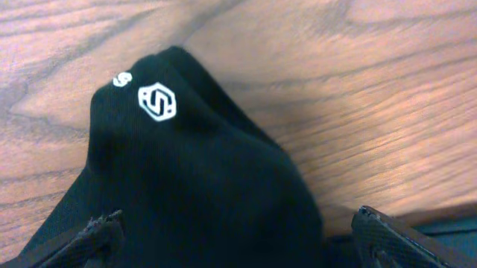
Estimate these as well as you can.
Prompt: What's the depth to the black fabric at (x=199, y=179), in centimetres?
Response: About 12.1cm.

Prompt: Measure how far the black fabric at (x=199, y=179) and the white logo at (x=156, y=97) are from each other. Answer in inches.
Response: About 1.9in.

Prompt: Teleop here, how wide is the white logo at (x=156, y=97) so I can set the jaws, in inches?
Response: About 0.7in.

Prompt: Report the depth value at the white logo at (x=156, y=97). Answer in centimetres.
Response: About 12.9cm.

